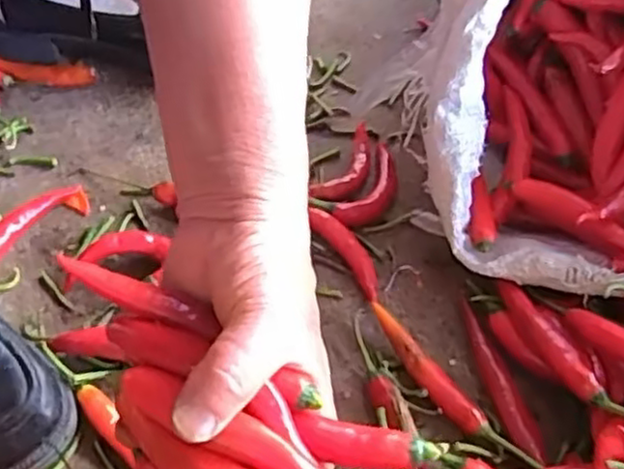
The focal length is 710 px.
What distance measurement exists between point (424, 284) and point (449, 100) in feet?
0.402

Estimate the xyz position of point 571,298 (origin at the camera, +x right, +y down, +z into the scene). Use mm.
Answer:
(161, 40, 439)

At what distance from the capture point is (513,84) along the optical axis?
1.667 ft

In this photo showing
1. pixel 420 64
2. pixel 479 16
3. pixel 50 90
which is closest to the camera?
pixel 479 16

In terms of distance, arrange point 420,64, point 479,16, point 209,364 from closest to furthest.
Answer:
point 209,364, point 479,16, point 420,64

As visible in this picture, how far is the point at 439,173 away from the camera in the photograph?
44.7 cm

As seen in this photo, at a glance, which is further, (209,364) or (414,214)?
(414,214)

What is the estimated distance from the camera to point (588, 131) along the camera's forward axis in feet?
1.573

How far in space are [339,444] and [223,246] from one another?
0.295 feet

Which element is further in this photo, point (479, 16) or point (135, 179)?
point (135, 179)

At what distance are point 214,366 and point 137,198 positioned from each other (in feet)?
0.873

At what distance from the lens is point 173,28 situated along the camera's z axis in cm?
30.0

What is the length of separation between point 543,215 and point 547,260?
2.09 inches

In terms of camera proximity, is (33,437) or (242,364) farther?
(33,437)

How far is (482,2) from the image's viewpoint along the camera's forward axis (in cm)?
42.1

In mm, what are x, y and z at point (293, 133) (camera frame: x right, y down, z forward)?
(-8, -43, 308)

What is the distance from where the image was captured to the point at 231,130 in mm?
296

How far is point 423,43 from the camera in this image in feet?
1.537

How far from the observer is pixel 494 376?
0.424 meters

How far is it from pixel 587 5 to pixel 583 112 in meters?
0.071

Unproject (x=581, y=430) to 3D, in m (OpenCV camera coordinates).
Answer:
(0.156, 0.113, 0.408)

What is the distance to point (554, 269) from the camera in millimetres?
429

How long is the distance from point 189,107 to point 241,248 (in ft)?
0.223
